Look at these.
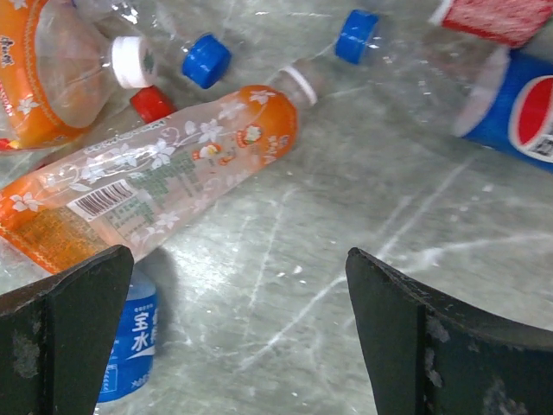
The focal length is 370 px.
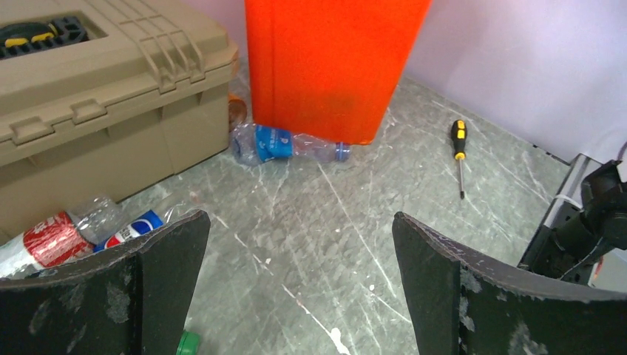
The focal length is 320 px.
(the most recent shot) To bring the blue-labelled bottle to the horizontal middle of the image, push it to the right.
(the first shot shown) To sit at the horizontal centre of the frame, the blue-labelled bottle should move left.
